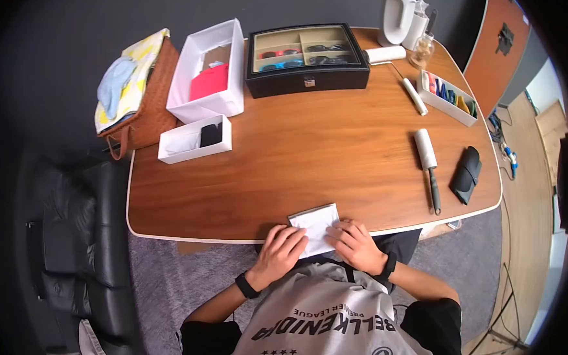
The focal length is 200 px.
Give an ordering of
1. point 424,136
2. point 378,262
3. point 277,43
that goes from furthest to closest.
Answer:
point 277,43 → point 424,136 → point 378,262

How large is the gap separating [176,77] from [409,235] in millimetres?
914

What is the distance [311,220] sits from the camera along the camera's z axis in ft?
1.436

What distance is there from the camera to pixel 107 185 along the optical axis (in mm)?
1011

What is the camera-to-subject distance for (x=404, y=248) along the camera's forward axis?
541 mm

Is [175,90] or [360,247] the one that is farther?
[175,90]

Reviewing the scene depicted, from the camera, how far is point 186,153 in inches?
19.96

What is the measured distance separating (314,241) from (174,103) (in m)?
0.537

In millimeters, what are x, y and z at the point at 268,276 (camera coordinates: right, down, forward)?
(-29, 208, 381)

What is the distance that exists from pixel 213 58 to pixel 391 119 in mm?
646

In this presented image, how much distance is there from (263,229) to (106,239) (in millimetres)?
1340

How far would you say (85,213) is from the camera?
33.76 inches

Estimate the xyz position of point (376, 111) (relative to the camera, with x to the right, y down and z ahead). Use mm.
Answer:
(255, -181, 483)

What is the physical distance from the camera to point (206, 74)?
1.819 feet

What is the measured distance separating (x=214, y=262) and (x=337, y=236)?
0.987 meters

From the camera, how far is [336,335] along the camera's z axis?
21.9 centimetres

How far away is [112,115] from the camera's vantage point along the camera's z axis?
1.221 feet

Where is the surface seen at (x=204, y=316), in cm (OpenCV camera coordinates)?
(-18.0, 32.5, 35.4)

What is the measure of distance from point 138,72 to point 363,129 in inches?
25.77

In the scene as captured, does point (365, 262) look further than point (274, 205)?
No

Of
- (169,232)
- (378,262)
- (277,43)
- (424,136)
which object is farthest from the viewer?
(277,43)

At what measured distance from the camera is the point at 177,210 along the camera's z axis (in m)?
0.505

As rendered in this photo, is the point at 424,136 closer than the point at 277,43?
Yes
